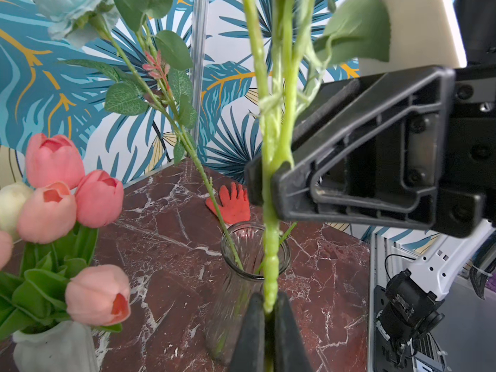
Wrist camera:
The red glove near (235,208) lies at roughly 71.5 centimeters from the camera.
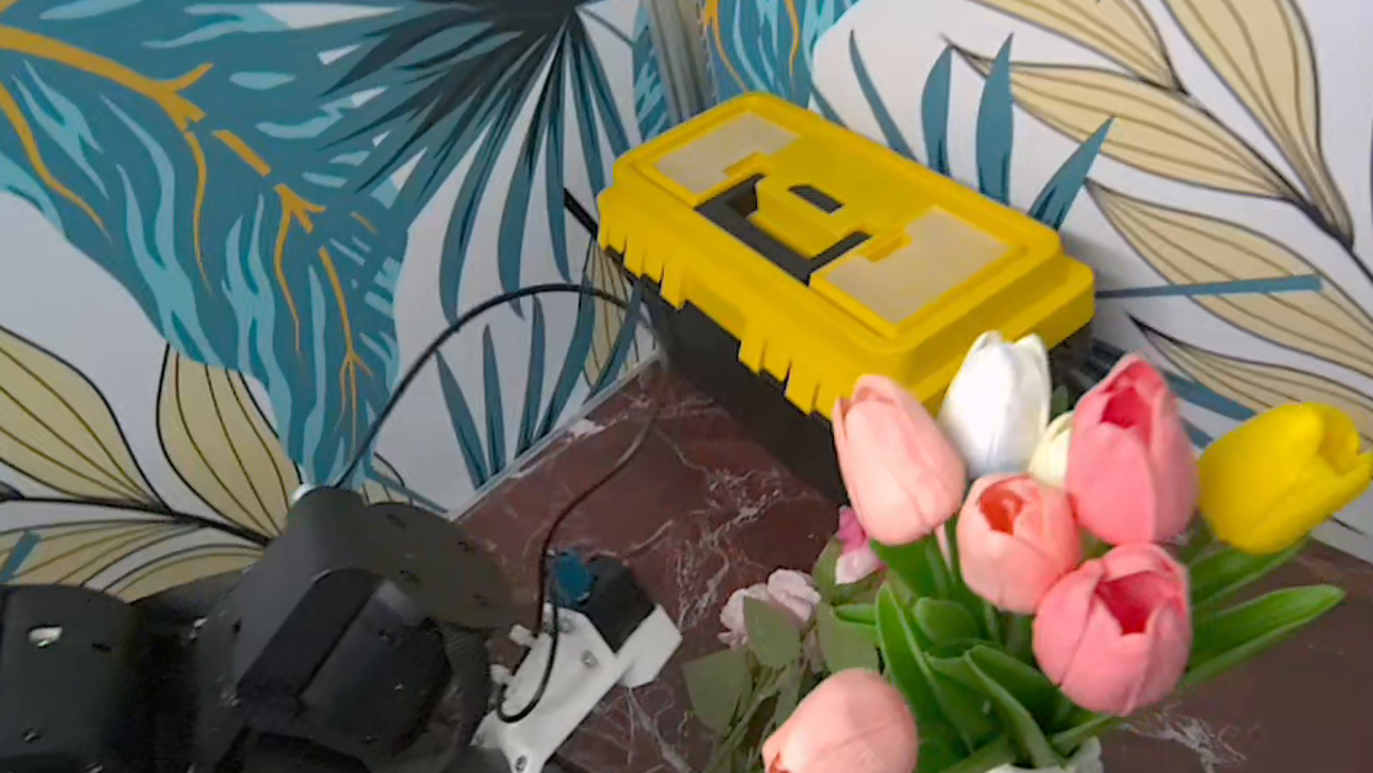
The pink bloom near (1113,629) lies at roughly 23.0 centimeters from the camera.
